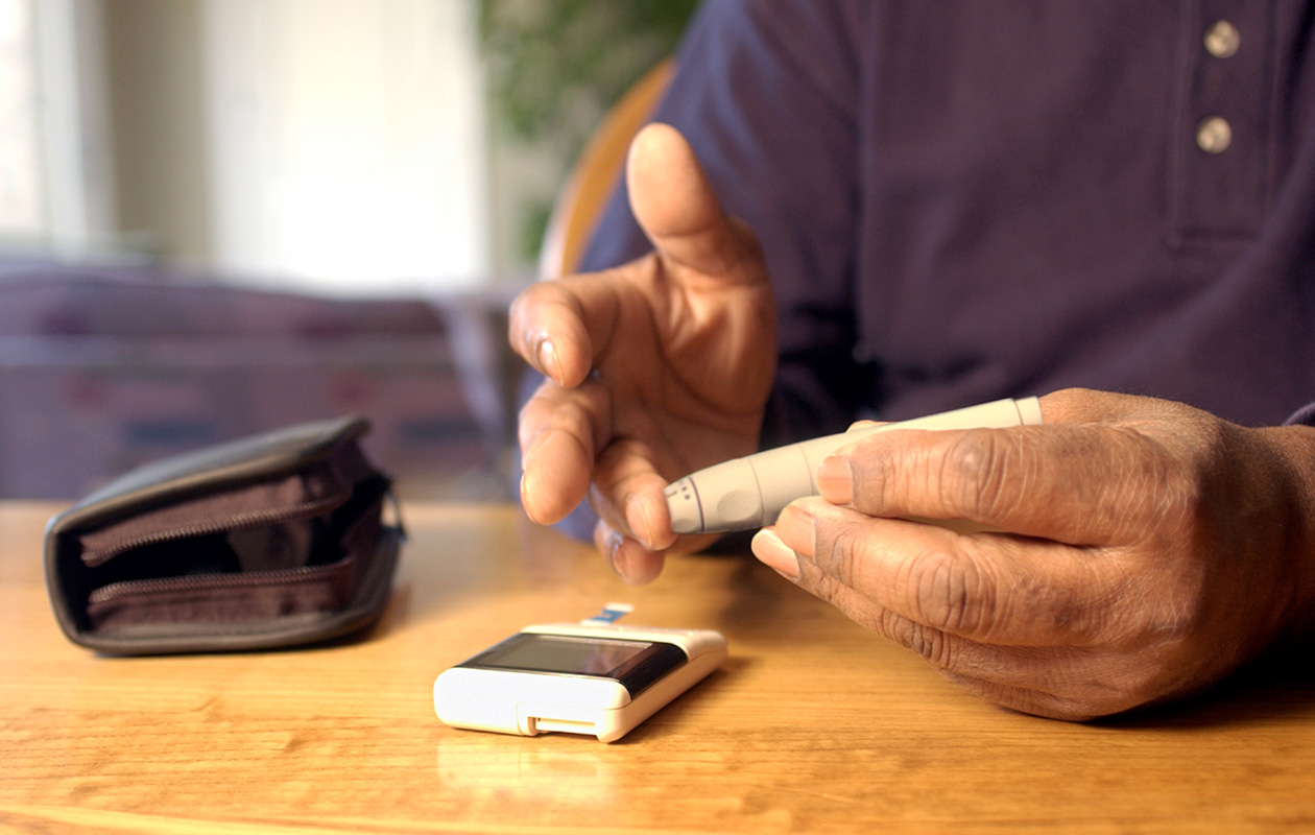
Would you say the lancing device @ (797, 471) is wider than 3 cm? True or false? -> false
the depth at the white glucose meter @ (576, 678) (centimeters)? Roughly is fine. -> approx. 32 cm
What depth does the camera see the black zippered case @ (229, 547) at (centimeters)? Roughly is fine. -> approx. 40 cm
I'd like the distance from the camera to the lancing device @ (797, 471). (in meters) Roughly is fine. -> approx. 0.37 m
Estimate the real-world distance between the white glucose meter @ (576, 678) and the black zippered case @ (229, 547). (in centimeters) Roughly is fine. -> approx. 13 cm
